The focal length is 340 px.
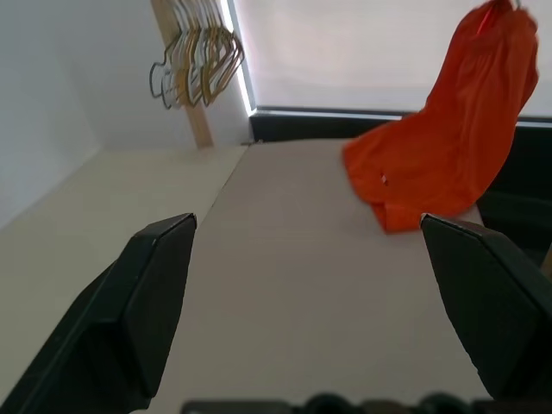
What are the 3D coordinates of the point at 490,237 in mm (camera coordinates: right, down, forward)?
(48, 7, 76)

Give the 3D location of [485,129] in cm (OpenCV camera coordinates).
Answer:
(27.0, -10.1, 43.9)

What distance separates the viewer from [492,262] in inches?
2.81

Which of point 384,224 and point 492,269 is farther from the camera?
point 384,224

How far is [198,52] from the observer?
683 mm

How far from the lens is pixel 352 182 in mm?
584

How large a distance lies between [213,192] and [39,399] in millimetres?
600

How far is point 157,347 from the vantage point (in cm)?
7.3

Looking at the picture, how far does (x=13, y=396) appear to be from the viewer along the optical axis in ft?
0.172

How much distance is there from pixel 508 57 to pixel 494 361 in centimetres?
46.9

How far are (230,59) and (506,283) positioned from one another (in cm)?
86.1

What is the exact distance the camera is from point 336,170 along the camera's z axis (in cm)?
64.8

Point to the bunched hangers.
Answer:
(194, 61)

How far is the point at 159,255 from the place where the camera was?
7.5cm

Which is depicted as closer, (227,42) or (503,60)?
(503,60)

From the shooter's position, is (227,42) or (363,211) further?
(227,42)

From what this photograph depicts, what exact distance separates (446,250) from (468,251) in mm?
11

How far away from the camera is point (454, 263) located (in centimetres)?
8.7
